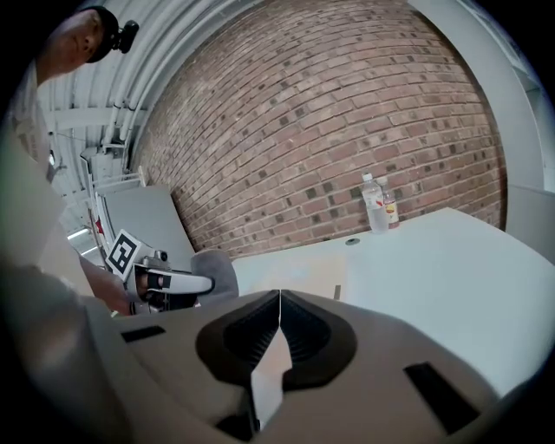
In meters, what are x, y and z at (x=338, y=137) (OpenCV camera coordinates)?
(0.238, -0.362, 0.450)

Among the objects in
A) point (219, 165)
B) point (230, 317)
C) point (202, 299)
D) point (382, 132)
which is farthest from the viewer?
point (219, 165)

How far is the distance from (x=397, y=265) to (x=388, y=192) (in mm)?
295

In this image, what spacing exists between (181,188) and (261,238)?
0.795 m

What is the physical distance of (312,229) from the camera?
24.29 inches

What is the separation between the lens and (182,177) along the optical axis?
2.779ft

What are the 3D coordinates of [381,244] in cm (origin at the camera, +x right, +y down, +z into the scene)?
(34.2, 6.2, 37.8)

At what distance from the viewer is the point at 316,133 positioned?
0.475 meters

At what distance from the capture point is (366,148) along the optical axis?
0.425 metres

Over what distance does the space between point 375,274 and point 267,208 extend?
0.541 m

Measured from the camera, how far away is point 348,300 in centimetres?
25.3

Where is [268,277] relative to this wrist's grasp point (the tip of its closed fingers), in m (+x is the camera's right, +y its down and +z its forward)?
(-0.041, 0.151, 0.394)

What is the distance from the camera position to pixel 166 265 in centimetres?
19.8

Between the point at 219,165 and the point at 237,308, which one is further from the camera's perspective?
the point at 219,165

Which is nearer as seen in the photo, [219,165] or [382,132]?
[382,132]

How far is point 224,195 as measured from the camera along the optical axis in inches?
29.40

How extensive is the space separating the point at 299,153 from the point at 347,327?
0.604 meters

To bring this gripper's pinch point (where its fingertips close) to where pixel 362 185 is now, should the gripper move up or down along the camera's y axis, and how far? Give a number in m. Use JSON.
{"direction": "up", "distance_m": 0.222}

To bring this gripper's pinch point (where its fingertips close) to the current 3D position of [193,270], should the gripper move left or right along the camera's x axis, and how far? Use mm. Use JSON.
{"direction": "left", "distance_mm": 138}

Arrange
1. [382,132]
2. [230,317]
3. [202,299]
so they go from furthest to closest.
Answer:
[382,132], [202,299], [230,317]

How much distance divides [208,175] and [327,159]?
2.304 ft

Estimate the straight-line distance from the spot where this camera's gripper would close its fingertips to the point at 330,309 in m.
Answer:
0.052

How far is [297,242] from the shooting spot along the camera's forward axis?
0.667 metres

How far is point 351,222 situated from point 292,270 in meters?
0.332

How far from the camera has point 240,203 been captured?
71.9 cm

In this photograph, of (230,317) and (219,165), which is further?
(219,165)

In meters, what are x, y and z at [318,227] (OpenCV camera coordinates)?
(0.181, 0.008, 0.603)
